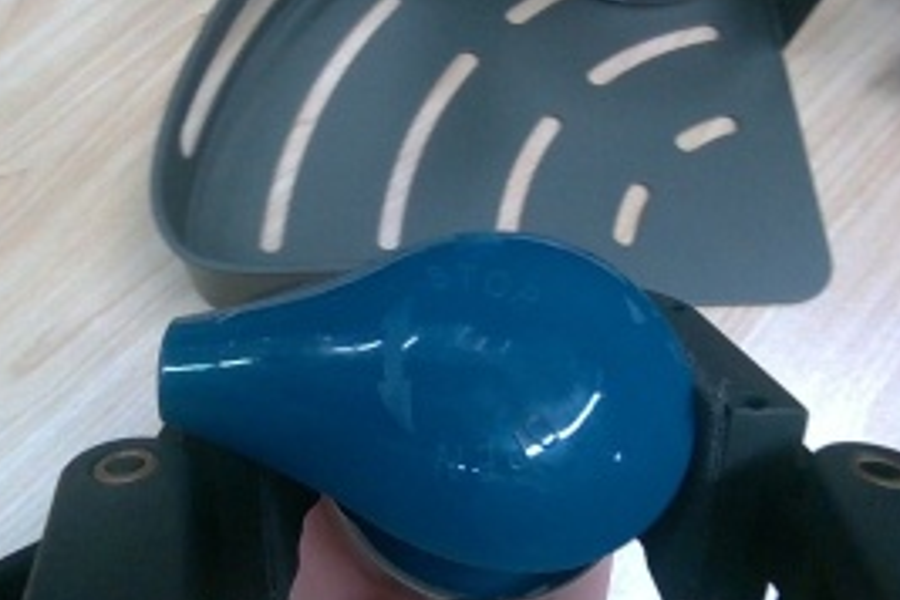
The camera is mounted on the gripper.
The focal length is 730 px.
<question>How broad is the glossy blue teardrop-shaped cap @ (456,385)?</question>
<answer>About 4.6 centimetres</answer>
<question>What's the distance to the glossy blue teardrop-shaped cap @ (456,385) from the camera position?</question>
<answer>About 7.6 centimetres</answer>
